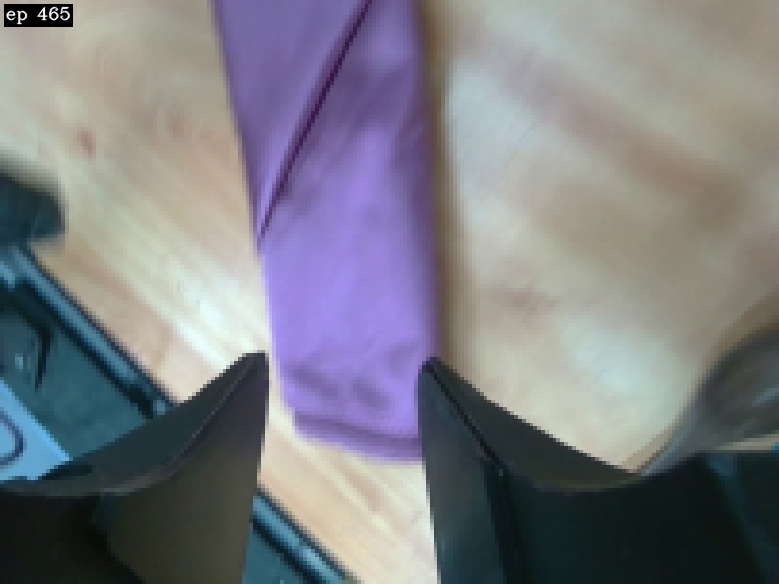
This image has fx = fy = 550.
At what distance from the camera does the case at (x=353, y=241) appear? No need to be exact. Approx. 0.22 m
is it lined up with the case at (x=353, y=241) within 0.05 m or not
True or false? True
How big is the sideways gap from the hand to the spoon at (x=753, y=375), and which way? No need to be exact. 0.12 m to the right
